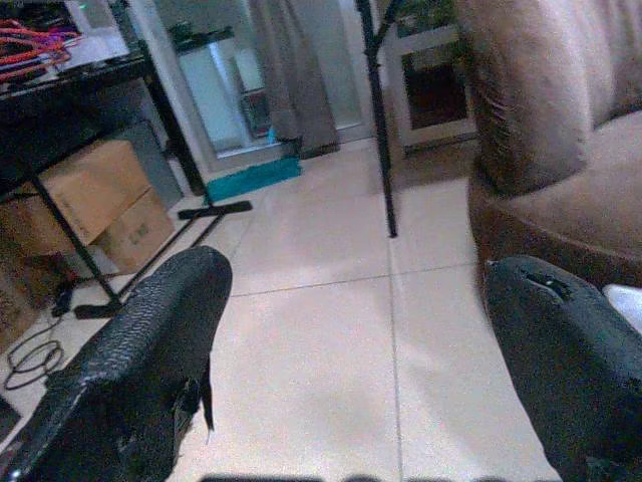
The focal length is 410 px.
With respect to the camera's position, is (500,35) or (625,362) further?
(500,35)

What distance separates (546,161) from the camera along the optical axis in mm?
566

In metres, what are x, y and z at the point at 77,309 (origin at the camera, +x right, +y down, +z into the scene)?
(-0.777, 0.212, 1.267)

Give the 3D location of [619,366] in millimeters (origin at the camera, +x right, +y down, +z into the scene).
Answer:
(44, 18, 61)

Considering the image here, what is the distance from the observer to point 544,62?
0.525 meters

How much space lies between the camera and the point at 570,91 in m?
0.548

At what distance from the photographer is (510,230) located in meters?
0.606

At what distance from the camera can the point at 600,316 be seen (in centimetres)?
6.8

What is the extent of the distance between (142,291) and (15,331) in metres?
1.531

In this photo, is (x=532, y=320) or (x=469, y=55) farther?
(x=469, y=55)

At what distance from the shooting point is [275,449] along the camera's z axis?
74.3cm

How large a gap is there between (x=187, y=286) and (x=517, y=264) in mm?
70

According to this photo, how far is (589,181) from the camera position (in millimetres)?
559

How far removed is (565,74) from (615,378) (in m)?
0.605

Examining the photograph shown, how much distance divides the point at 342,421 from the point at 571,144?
1.965 feet

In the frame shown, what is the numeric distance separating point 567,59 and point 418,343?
1.913 feet

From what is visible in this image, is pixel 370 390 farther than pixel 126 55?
No

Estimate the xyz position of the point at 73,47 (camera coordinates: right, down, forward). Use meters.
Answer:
(-0.837, -0.644, 1.341)

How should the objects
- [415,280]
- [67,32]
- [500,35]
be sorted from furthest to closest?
[67,32] → [415,280] → [500,35]

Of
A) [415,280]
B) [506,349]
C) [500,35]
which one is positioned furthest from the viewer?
[415,280]

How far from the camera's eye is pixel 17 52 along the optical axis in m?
0.996

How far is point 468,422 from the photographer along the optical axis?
27.84 inches

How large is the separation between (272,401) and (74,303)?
907mm
